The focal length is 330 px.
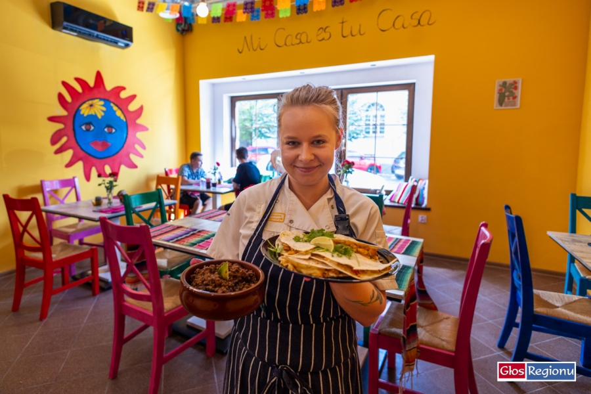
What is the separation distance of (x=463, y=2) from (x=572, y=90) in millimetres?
1497

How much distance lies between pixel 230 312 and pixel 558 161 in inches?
160

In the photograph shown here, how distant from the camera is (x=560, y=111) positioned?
135 inches

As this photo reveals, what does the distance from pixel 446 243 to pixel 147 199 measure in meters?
3.48

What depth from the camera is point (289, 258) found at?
30.5 inches

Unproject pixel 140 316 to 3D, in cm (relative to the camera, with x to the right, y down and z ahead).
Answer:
(-88, 68, 186)

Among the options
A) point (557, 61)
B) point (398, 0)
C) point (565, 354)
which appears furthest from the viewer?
point (398, 0)

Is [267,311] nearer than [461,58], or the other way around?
[267,311]

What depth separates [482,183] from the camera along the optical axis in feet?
12.6

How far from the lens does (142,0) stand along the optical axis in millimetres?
4648

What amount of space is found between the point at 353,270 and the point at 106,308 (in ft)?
9.24

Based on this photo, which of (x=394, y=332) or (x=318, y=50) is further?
(x=318, y=50)

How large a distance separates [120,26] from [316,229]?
4755 mm

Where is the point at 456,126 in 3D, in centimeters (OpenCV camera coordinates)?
(191, -84, 388)

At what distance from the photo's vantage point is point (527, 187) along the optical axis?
143 inches

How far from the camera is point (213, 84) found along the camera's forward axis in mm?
6043

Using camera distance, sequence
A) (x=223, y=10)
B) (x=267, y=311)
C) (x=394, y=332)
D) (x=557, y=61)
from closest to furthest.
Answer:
(x=267, y=311)
(x=394, y=332)
(x=557, y=61)
(x=223, y=10)

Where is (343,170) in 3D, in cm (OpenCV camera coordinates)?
(62, -34, 421)

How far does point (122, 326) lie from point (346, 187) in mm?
1688

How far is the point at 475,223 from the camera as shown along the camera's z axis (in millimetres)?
3900

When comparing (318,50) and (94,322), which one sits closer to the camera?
(94,322)

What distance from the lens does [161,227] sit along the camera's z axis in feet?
7.96

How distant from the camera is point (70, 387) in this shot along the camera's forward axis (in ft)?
6.22
